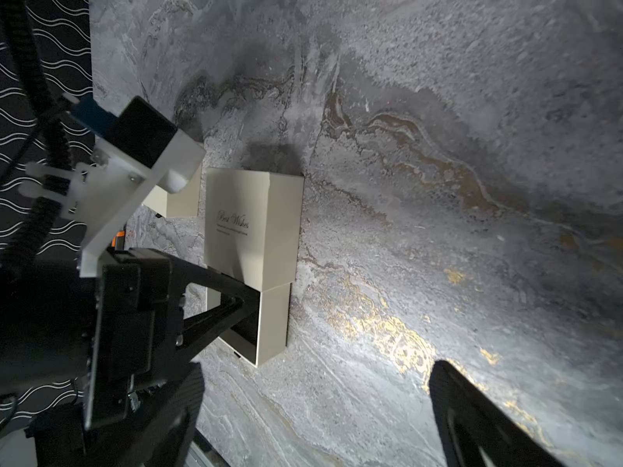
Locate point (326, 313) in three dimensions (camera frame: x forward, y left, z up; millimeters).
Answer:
(195, -12, -55)

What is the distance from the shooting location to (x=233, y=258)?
0.206m

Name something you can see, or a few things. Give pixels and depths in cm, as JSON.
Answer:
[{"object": "cream cardboard jewelry box", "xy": [256, 210], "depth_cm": 18.6}]

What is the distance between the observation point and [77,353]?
13.4cm

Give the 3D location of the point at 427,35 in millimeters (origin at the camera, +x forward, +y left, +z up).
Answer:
(138, -63, 101)

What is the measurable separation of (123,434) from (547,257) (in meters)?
0.161

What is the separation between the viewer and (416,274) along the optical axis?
0.495 ft

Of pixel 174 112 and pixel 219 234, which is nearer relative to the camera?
pixel 219 234

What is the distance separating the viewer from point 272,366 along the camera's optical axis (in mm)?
238

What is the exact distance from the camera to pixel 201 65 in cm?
28.2

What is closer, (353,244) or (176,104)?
(353,244)

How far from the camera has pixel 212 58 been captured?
0.882 feet

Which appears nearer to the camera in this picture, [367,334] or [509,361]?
[509,361]

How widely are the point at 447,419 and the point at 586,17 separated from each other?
15.4 cm

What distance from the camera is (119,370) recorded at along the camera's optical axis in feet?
0.404

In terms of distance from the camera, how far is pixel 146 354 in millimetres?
130

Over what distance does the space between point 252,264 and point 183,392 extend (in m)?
0.112

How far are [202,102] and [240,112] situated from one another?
71mm
